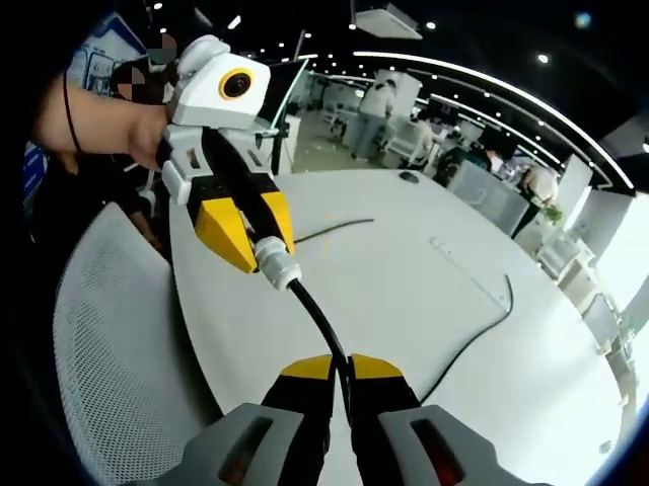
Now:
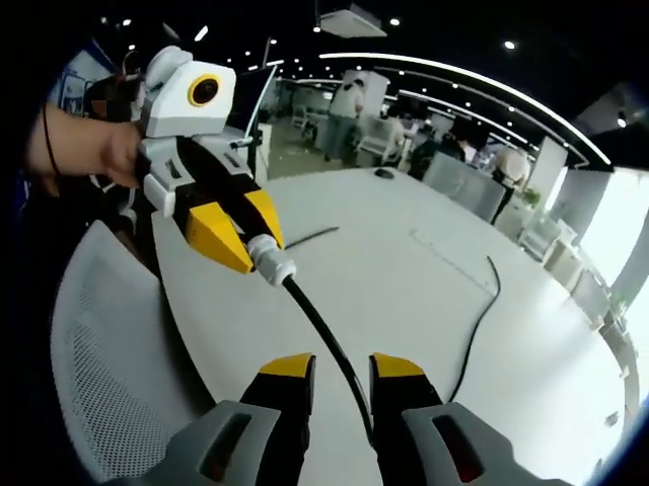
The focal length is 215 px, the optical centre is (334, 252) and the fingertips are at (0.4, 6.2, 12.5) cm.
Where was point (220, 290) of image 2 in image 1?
[230, 283]
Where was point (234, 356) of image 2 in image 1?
[238, 353]
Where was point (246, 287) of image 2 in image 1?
[256, 283]
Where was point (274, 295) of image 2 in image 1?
[283, 293]
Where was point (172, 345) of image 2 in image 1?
[177, 335]
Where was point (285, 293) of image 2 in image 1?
[291, 295]
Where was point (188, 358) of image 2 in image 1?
[191, 351]
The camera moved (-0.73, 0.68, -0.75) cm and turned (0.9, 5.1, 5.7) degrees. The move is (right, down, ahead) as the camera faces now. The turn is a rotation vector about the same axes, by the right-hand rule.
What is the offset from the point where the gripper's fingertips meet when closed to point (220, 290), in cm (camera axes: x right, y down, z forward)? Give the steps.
Match in image 1: (230, 283)
Lens distortion: too large to triangulate
Depth: about 30.6 cm
Right of the camera: about -18.2 cm
Down from the camera: about 6.1 cm
From the fingertips = (right, down, depth) - fingertips = (-18.2, 6.1, 30.6) - (0.4, 6.2, 12.5) = (-18.6, -0.1, 18.1) cm
Between the fingers? no
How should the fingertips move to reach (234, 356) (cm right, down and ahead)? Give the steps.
Match in image 1: (238, 353)
Lens distortion: too large to triangulate
Depth: about 23.1 cm
Right of the camera: about -12.8 cm
Down from the camera: about 13.5 cm
From the fingertips = (right, down, depth) - fingertips = (-12.8, 13.5, 23.1) - (0.4, 6.2, 12.5) = (-13.2, 7.3, 10.6) cm
Between the fingers? no
